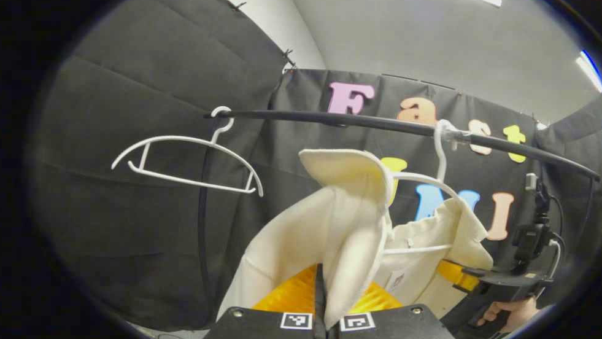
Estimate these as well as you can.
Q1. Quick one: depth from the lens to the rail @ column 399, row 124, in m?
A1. The depth is 0.30 m.

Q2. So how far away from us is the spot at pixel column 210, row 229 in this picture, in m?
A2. The depth is 0.98 m.

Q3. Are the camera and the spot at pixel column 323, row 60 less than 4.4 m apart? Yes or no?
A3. yes

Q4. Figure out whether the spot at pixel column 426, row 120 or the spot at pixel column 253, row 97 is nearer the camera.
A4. It's the spot at pixel column 426, row 120.

